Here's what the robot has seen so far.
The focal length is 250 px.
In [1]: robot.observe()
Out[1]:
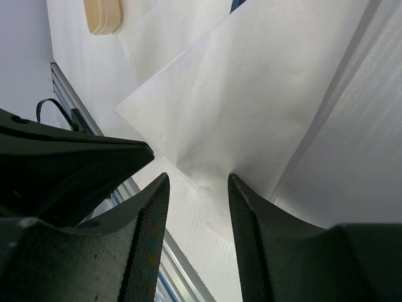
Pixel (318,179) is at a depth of 11.4 cm.
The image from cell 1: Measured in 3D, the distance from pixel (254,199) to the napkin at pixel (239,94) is 6.1 cm.
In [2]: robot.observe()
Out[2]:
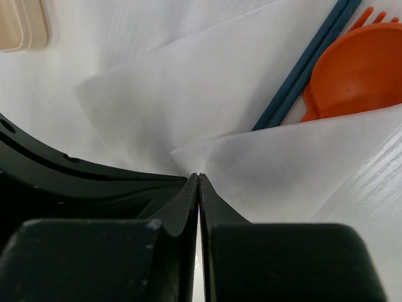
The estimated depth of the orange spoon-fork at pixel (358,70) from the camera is 10.7 cm.
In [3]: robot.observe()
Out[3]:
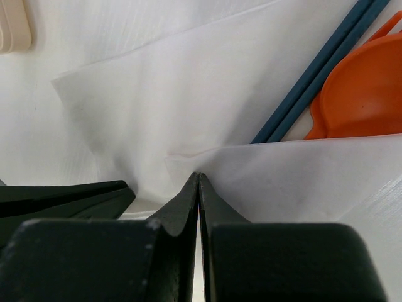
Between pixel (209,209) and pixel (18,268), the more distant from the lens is pixel (209,209).
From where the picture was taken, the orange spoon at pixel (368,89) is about 9.3 cm away.
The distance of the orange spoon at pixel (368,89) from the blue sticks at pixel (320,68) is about 2.1 cm.
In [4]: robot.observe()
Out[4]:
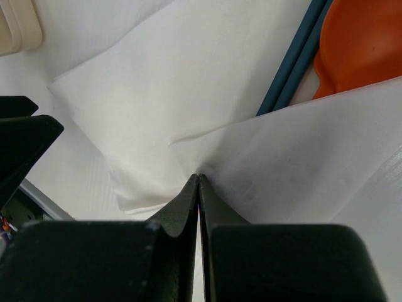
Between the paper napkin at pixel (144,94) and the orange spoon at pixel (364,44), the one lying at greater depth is the paper napkin.
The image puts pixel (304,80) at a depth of 10.3 cm.
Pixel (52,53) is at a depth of 17.2 cm.
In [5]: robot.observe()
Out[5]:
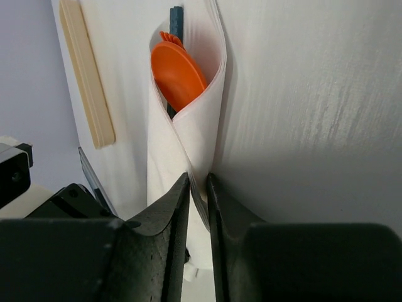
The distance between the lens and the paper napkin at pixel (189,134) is 12.7 cm.
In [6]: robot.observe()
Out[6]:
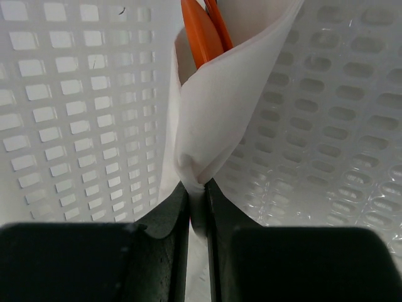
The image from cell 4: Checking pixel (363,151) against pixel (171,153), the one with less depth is pixel (363,151).
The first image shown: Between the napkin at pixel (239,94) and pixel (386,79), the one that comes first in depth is pixel (386,79).
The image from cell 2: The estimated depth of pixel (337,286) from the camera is 2.9 cm.
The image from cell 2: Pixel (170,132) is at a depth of 17.2 cm.
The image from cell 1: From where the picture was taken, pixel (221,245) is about 19.0 cm away.
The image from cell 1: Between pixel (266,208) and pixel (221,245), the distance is 11.0 cm.
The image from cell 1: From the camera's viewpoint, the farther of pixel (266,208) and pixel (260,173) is pixel (260,173).
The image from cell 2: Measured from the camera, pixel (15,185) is 8.2 cm away.
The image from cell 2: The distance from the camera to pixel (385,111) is 11.2 cm.
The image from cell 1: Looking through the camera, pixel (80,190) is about 15.8 cm away.
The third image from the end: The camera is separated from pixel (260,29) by 10.4 cm.
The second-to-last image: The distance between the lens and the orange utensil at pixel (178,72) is 12.7 cm.
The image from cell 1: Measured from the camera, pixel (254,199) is 10.2 cm away.
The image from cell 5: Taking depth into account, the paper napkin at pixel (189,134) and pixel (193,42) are 5.1 cm apart.
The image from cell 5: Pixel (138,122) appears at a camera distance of 24.1 cm.
